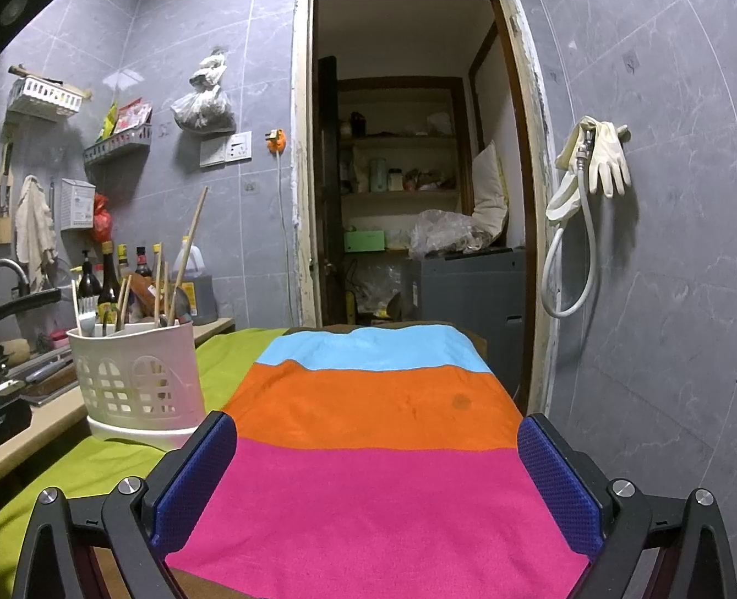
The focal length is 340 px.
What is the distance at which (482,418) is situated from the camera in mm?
330

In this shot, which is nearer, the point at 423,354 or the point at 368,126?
the point at 423,354

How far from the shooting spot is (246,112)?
2.803 feet

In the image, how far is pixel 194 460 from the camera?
75mm

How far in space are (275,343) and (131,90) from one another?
1143 millimetres

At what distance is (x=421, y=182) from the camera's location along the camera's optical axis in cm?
212.2

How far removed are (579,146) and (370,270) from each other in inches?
62.75

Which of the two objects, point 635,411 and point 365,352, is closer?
point 365,352

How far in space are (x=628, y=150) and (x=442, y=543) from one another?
88.4 cm

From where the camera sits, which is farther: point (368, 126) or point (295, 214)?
point (368, 126)

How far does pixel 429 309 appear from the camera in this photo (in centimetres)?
128.7

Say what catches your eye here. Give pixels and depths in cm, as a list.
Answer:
- caddy (137, 378): 27.2 cm
- open doorway (410, 169): 212.1 cm
- hose (585, 208): 71.3 cm

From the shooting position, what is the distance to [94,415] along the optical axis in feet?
0.923

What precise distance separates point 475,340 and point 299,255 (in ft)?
1.727

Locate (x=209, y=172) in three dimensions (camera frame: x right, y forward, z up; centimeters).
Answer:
(-47.3, 88.4, 38.3)

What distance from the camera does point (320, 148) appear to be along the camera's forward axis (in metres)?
1.025

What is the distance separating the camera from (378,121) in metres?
2.077

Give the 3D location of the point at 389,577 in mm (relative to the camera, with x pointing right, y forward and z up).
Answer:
(12, 145, -158)
